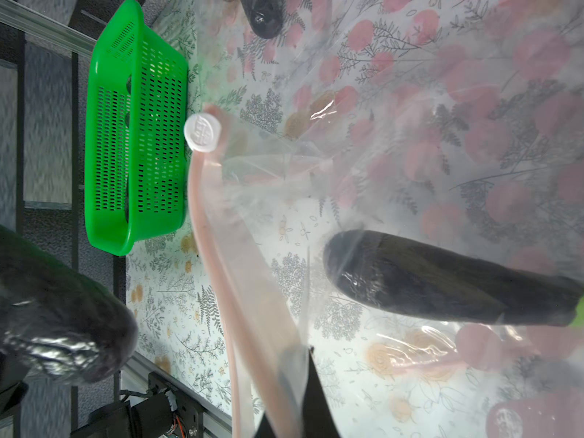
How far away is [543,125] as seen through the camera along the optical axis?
0.163m

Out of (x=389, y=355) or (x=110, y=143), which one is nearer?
(x=389, y=355)

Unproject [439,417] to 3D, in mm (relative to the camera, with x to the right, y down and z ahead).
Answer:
(118, 148, 195)

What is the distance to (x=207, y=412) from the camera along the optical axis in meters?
0.395

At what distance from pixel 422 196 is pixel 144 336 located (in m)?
0.619

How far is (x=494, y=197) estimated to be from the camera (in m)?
0.178

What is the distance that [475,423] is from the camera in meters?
0.181

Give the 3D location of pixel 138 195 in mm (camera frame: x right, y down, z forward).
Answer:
(-233, -33, 374)

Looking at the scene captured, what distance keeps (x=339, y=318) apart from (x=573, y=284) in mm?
172

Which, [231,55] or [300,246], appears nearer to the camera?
[300,246]

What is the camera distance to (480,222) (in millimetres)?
183

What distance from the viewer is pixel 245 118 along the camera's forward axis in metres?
0.353

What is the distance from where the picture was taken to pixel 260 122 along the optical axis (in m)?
0.333

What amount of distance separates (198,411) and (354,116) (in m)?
0.471

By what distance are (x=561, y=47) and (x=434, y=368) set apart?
22.8 cm

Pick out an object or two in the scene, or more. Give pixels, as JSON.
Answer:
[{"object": "held eggplant", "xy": [45, 303]}]

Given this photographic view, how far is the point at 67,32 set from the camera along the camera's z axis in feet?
1.977

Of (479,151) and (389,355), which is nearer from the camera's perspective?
(479,151)
